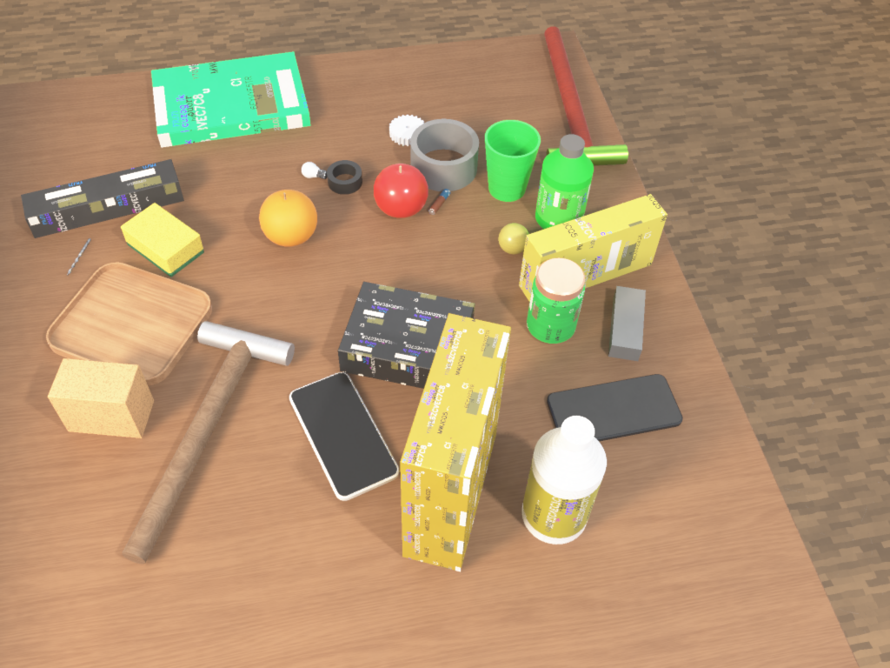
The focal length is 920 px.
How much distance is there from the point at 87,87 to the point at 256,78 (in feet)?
0.836

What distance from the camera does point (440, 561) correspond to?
92.3cm

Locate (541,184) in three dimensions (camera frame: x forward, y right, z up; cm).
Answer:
(117.6, 12.3, 19.1)

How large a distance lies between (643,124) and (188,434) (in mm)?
1836

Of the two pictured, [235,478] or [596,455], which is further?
[235,478]

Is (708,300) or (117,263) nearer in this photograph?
(117,263)

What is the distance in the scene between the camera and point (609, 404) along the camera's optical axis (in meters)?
1.045

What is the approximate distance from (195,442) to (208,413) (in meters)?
0.036

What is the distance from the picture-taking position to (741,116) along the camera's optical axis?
99.19 inches

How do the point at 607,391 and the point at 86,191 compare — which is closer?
the point at 607,391

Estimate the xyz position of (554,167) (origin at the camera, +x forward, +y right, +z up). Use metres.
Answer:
(1.140, 0.137, 0.207)

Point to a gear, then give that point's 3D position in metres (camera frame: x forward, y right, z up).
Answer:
(404,129), at (1.307, -0.058, 0.292)

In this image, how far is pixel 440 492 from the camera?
0.803 metres

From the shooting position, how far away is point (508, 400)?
3.461ft

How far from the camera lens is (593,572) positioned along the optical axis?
0.934m

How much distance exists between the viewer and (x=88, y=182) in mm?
1193

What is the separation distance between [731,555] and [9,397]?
0.810 meters

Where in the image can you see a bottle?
[564, 183]

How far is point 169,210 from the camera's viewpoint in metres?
1.219
